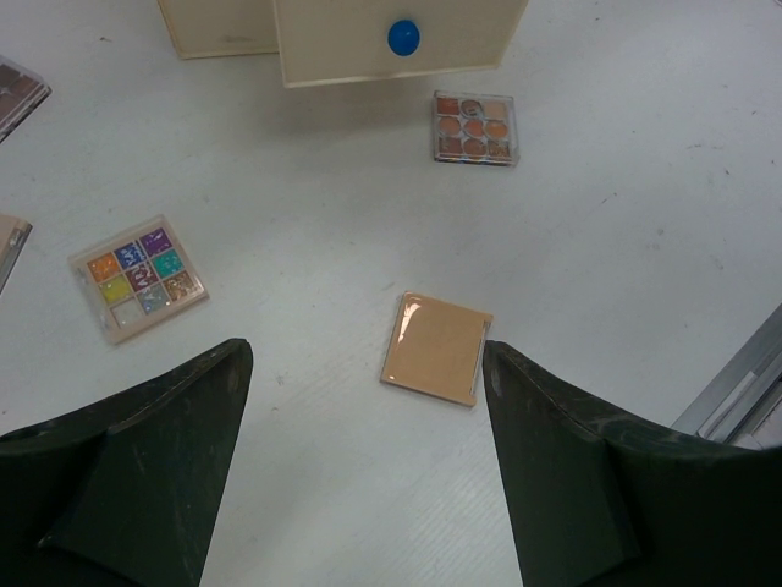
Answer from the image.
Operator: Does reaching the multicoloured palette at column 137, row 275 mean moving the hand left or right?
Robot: left
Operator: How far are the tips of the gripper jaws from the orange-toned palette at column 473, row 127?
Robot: 31.5 centimeters
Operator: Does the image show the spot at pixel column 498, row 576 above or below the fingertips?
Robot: below
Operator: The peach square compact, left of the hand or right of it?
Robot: right
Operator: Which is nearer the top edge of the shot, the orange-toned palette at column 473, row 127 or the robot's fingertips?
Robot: the orange-toned palette at column 473, row 127
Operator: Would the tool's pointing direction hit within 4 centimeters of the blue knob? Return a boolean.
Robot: true
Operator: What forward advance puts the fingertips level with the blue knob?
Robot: 21.5 centimeters
